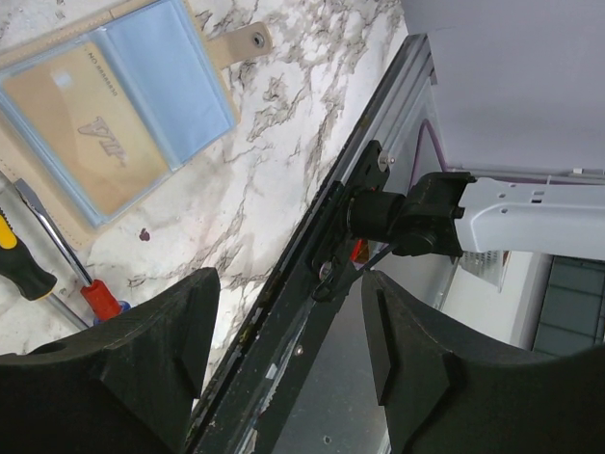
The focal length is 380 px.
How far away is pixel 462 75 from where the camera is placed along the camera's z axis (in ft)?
1.958

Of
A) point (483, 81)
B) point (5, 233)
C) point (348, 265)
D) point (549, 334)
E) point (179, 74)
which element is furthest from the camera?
point (549, 334)

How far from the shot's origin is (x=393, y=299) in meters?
0.106

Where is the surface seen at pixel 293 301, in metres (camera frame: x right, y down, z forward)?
(-0.010, 0.083, 0.424)

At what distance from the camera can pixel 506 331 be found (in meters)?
2.078

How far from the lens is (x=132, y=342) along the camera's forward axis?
0.077 meters

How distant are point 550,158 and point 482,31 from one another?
26.9cm

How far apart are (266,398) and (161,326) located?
0.356m

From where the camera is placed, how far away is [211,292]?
0.139m

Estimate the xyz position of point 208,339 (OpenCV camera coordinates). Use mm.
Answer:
(-33, 40, 134)

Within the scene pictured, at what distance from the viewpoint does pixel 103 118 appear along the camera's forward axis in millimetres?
222

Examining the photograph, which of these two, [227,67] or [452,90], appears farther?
[452,90]

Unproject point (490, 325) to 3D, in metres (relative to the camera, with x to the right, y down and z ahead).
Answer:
(1.071, 0.559, 2.116)

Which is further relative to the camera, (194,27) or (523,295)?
(523,295)

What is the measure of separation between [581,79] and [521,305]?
6.280 ft

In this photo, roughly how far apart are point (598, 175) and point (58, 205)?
765 millimetres

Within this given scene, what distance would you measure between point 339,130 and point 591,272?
2227 millimetres

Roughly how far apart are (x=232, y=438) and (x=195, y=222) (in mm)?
231

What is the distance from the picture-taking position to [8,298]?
208 millimetres

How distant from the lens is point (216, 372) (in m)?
0.348

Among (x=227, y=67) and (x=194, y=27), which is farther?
(x=227, y=67)

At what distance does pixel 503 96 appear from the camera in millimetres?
596

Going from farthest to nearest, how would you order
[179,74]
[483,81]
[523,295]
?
1. [523,295]
2. [483,81]
3. [179,74]
